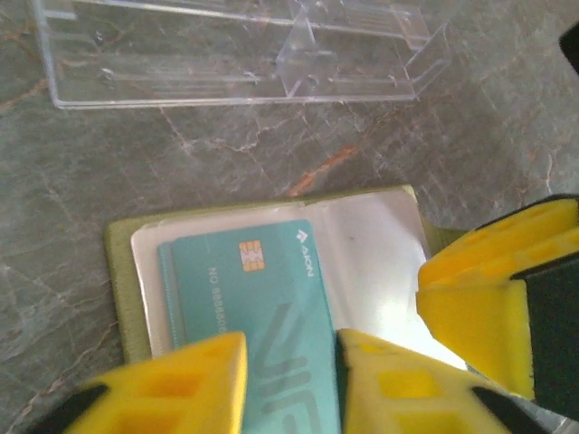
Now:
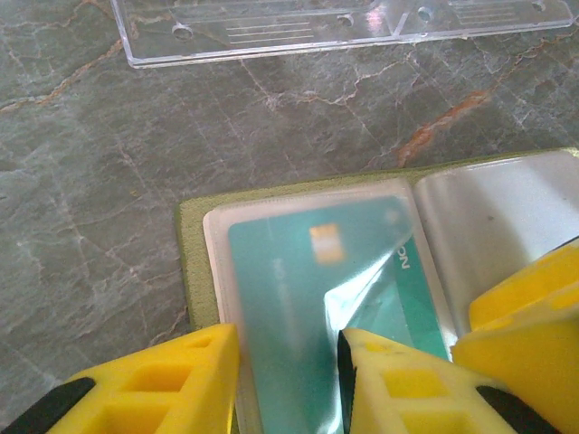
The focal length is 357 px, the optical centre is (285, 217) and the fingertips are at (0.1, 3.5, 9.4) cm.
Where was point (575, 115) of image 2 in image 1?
[413, 167]
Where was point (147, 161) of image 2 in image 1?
[73, 197]
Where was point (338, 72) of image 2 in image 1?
[243, 124]
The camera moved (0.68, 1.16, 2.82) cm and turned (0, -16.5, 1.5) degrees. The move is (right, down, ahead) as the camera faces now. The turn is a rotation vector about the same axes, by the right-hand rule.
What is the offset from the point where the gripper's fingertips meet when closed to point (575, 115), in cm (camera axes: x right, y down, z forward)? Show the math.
In image 1: (413, 167)
Lens distortion: small
Without the rotation = (413, 167) rotated by (0, 16.5, -1.5) degrees = (545, 153)
Parallax in y = 153 - 115 = 38 px
Pixels from centre = 153 - 217 = -64 px
Depth = (focal length * move down - pixels from centre * move ahead) / parallax = (357 * 1.16 - (-64) * 2.82) / 38 = (414.12 - (-180.48)) / 38 = 594.6 / 38 = 15.6 cm
Right of the camera ~ 12.9 cm
Down from the camera ~ -4.5 cm
From the fingertips = (right, down, depth) - fingertips = (12.9, -4.5, 15.6) - (0.1, 3.5, 9.4) = (12.8, -8.0, 6.2) cm
Is that point where the fingertips would close? no
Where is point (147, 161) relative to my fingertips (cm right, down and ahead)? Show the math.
In image 1: (73, 197)
Lens distortion: small
Without the rotation = (73, 197) rotated by (0, 16.5, -1.5) degrees = (194, 203)
Parallax in x = 194 - 147 = 47 px
Pixels from centre = 194 - 285 = -91 px
Depth = (focal length * move right - pixels from centre * move ahead) / parallax = (357 * 0.68 - (-91) * 2.82) / 47 = (242.76 - (-256.62)) / 47 = 499.38 / 47 = 10.6 cm
Right of the camera = (x - centre x) * depth / focal length = (147 - 285) * 10.6 / 357 = -4.1 cm
Down from the camera = (y - centre y) * depth / focal length = (161 - 217) * 10.6 / 357 = -1.7 cm
From the fingertips = (right, down, depth) - fingertips = (-4.1, -1.7, 10.6) - (0.1, 3.5, 9.4) = (-4.2, -5.2, 1.2) cm
Is that point where the fingertips would close? no
